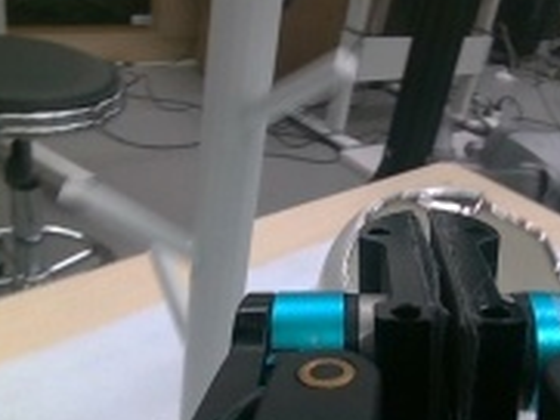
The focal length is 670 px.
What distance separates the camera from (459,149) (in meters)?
2.497

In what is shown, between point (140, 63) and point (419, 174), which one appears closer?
point (419, 174)

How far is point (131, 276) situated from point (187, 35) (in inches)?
97.57

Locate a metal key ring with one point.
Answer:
(434,193)

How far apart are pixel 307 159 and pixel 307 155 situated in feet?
0.070

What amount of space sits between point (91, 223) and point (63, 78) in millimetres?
654

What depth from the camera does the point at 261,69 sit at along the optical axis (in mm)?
216

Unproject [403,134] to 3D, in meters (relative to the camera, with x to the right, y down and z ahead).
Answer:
(0.275, -0.166, 1.473)

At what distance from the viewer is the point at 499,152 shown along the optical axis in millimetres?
2039

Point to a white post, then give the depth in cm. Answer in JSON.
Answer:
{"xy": [239, 94], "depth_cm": 21.5}

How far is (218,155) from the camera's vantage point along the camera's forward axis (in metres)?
0.220

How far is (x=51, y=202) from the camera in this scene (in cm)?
177.1

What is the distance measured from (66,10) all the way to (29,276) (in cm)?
163.3

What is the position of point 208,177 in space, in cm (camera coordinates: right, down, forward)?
(-2.2, -1.0, 22.3)

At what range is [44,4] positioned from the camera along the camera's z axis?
2576mm

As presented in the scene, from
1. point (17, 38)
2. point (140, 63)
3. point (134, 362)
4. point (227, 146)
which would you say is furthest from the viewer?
point (140, 63)

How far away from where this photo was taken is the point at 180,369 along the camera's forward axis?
0.379 meters

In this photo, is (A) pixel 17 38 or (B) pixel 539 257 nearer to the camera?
(B) pixel 539 257

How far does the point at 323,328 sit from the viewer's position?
9.0 cm
